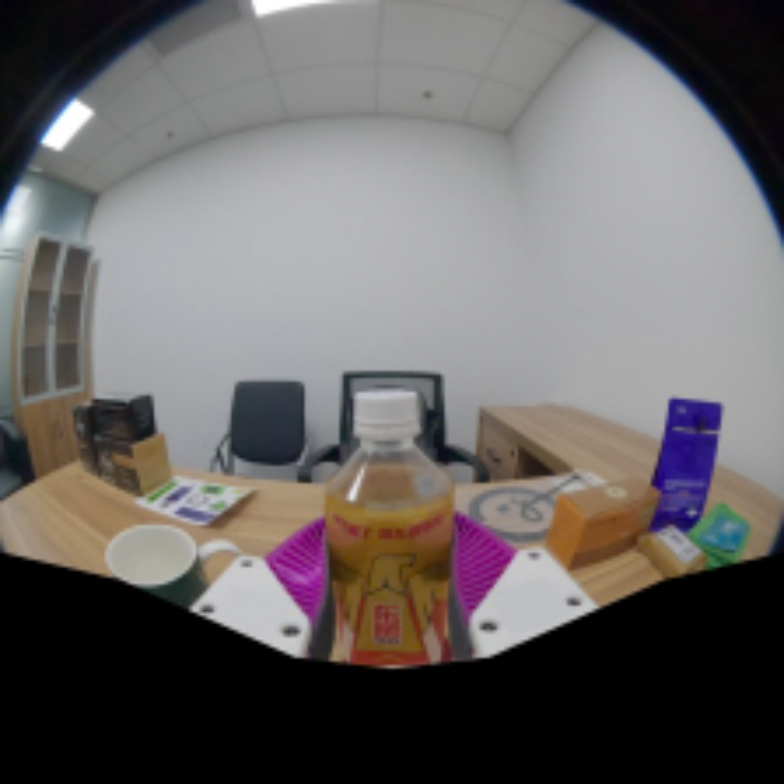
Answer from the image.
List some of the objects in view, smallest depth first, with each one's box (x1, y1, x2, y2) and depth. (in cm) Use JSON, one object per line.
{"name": "orange box", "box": [546, 480, 662, 567], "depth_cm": 24.9}
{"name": "wooden cabinet", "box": [476, 410, 560, 480], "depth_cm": 106.0}
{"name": "black office chair", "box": [298, 371, 490, 483], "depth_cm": 128.9}
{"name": "black office chair", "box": [210, 382, 308, 476], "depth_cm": 136.8}

